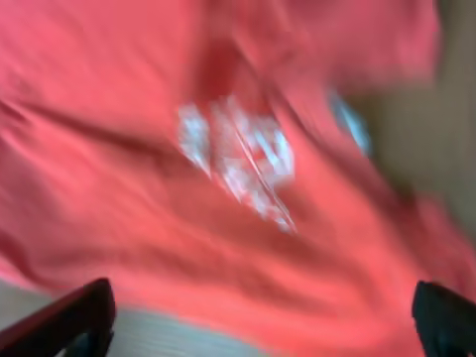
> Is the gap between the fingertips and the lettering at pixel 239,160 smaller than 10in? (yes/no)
Yes
